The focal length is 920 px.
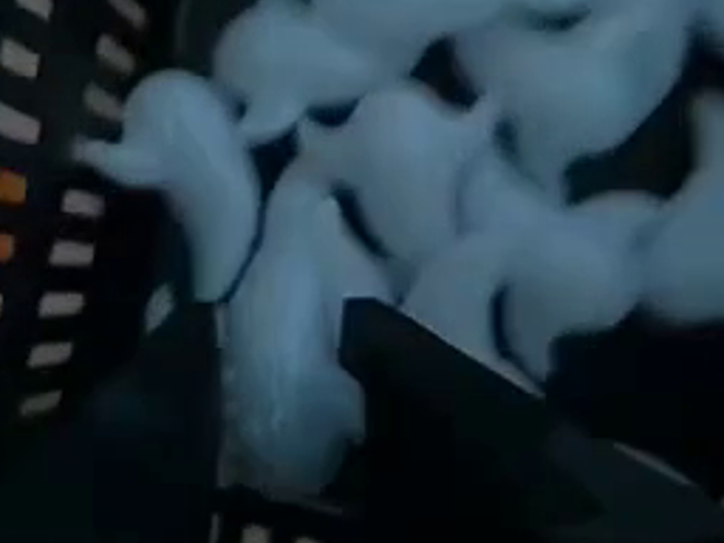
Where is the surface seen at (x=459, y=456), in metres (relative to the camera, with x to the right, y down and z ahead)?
(0.007, 0.014, 0.076)

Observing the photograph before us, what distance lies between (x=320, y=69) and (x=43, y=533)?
0.084 meters

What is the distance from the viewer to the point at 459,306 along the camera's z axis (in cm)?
12.5

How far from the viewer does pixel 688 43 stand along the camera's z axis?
132 mm

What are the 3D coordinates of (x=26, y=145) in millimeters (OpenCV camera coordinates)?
(-38, -14, 98)

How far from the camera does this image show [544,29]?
0.130 meters

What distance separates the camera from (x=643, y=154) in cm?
13.2

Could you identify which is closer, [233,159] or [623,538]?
[623,538]

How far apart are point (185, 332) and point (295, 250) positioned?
31 millimetres

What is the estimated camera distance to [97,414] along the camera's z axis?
2.97 inches

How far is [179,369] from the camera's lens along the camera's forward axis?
0.088 meters

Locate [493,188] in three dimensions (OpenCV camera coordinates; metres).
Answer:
(0.017, -0.011, 0.126)

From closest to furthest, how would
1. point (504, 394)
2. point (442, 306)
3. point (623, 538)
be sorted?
point (623, 538) → point (504, 394) → point (442, 306)

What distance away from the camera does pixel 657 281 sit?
12.8 cm

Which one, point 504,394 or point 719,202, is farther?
point 719,202

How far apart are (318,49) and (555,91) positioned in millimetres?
32

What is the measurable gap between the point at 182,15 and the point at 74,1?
27 mm

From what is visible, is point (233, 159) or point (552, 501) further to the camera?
point (233, 159)

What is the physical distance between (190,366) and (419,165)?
0.166 feet

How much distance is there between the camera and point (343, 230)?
127 mm

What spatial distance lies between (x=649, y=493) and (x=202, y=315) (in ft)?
0.162

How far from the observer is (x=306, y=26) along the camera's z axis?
126mm

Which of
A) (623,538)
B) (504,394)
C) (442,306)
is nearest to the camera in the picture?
(623,538)
